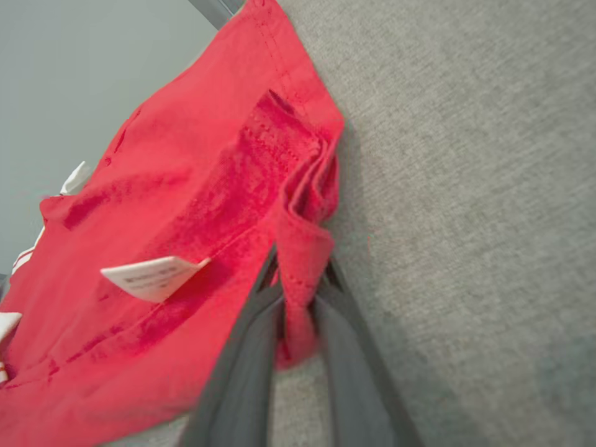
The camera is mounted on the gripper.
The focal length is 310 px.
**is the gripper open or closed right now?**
closed, pinching some fabric

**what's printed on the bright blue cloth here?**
the cloth is red, not blue

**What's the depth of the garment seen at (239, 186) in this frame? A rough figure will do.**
About 12 cm

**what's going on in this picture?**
a gripper is pinching a fold of a red piece of fabric with white tags, lying on a grey textured surface.

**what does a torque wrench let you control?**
it lets you control how tightly a bolt or nut is turned.

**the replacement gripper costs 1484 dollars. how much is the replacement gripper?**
1484 dollars

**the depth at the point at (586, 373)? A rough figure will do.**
About 6 cm

